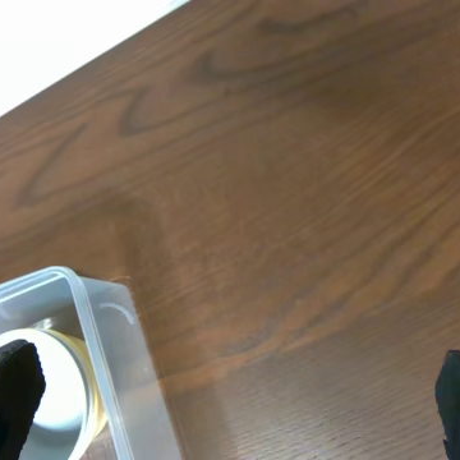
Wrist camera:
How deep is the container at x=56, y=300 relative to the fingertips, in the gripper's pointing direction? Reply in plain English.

Still 22.9 cm.

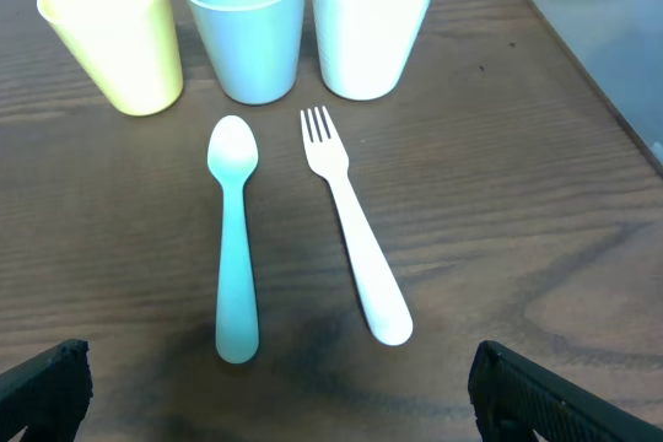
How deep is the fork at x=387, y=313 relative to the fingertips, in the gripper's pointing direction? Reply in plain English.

Still 9.2 cm.

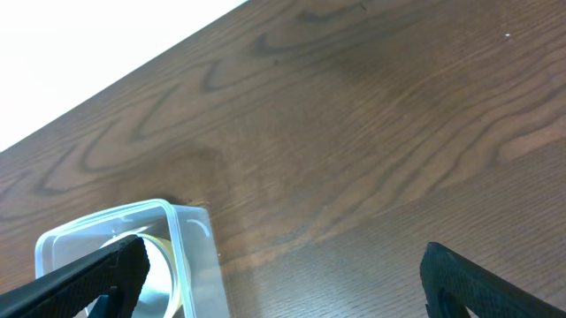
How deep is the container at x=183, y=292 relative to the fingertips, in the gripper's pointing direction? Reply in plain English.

Still 11.9 cm.

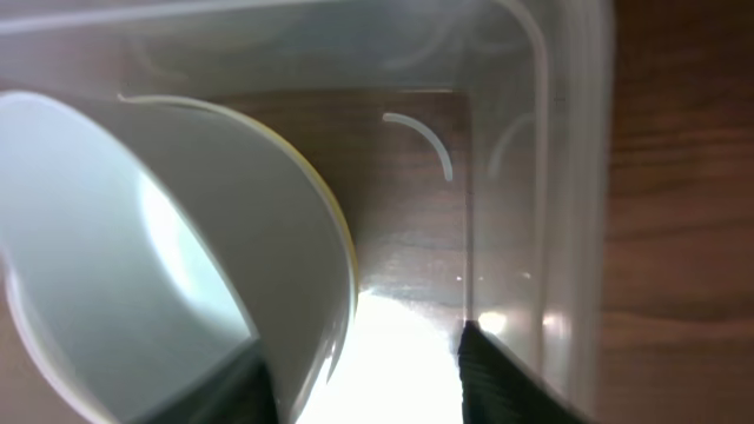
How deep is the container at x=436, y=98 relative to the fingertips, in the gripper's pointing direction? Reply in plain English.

Still 8.6 cm.

